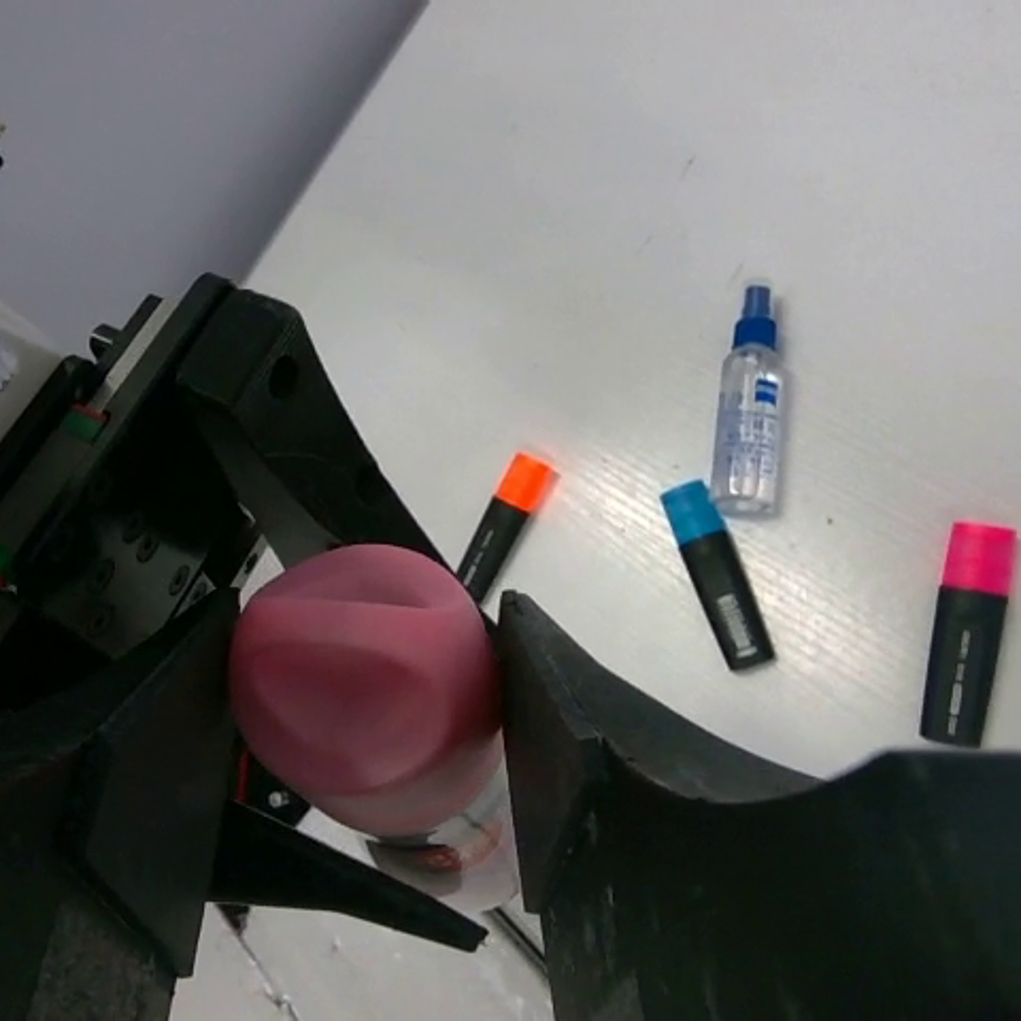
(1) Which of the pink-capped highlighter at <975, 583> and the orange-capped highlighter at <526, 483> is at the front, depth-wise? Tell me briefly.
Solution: That would be the pink-capped highlighter.
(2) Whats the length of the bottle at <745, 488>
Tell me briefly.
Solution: 5.1 inches or so.
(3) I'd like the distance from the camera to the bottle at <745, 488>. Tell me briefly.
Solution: The bottle at <745, 488> sits about 17.5 inches away.
